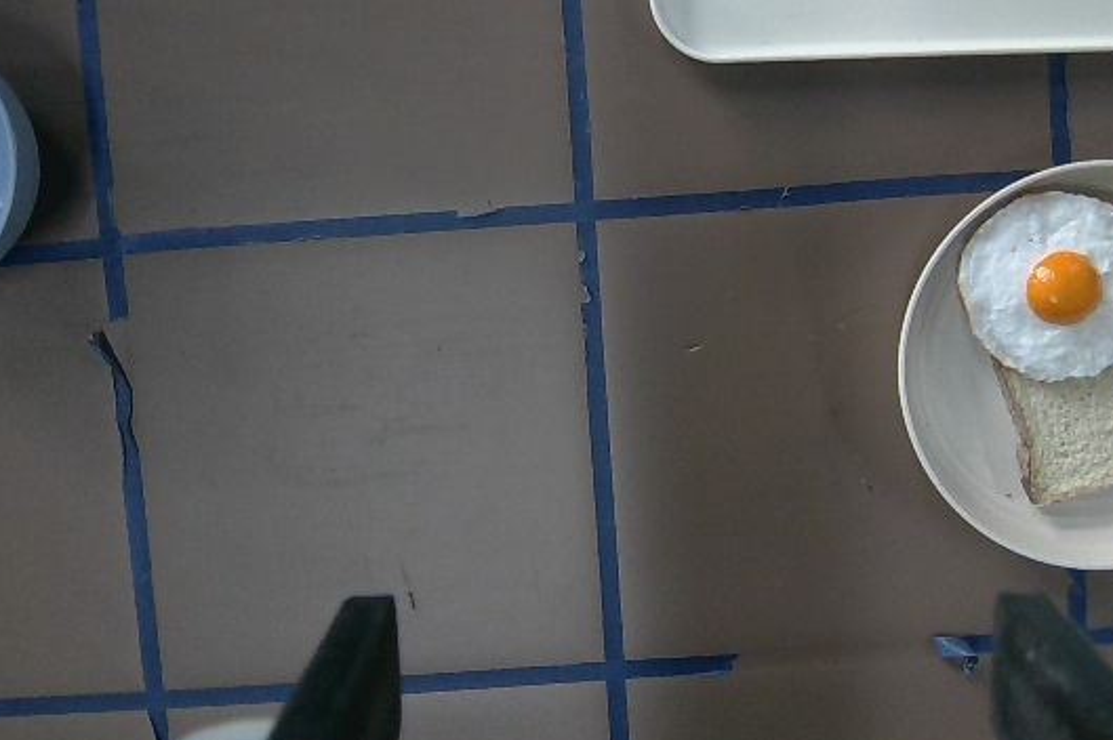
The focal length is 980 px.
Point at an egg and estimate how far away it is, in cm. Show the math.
Location: (1057, 268)
Edge pixels: (1036, 377), (1069, 195)
Apparent span = √((1069 - 1036)² + (377 - 195)²) = 185 px
True span ≈ 8.8 cm
Distance = focal length · true span / apparent span = 980 · 8.8 / 185 = 46.6 cm
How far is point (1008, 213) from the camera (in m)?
0.464
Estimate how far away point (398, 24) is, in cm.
48.4
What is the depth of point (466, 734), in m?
0.506
